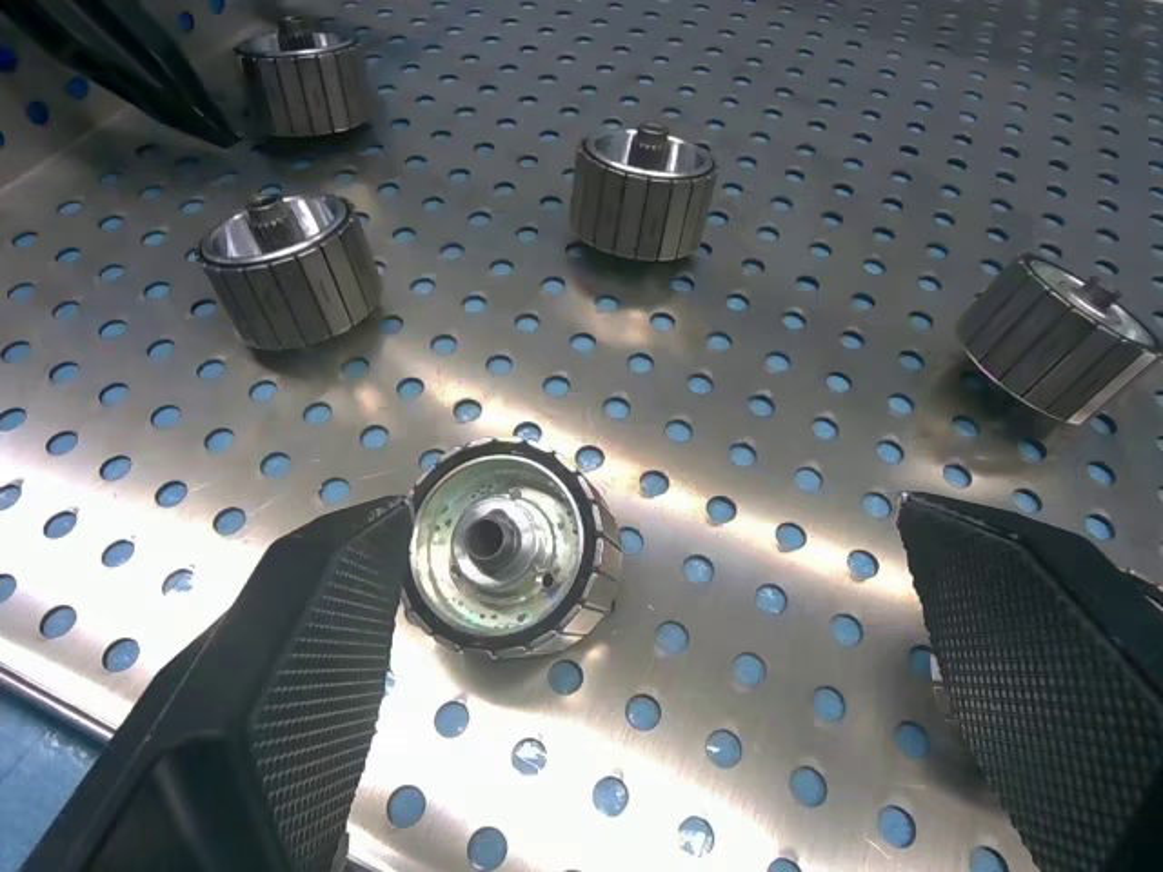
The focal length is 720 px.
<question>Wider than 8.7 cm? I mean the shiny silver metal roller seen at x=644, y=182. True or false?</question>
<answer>False.</answer>
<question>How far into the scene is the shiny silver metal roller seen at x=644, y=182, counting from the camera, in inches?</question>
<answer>7.2</answer>
